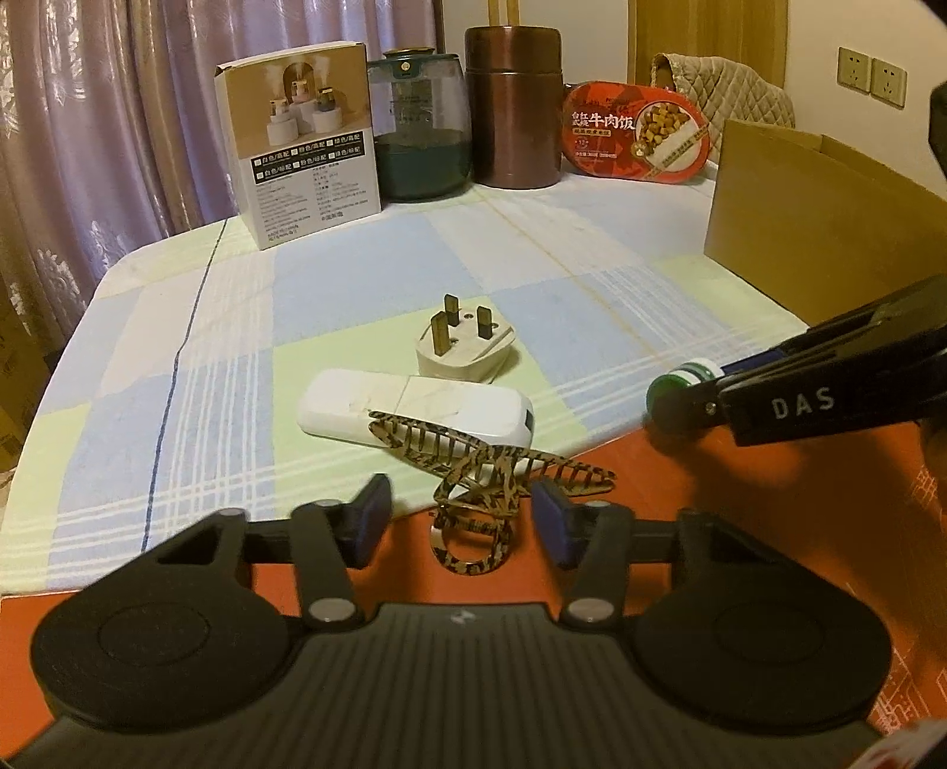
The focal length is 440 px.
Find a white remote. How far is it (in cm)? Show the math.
Location: (337, 401)
Opposite edges: (299, 401), (533, 424)
Size in the image = √((533 − 299)² + (424 − 401)²) = 235 px
Actual size ≈ 11.6 cm
Distance = focal length × actual size / size in the image = 440 × 11.6 / 235 = 21.7 cm
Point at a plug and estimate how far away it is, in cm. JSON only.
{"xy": [465, 343], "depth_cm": 23.4}
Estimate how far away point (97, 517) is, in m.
0.169
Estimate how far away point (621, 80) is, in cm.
56.4
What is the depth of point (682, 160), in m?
0.487
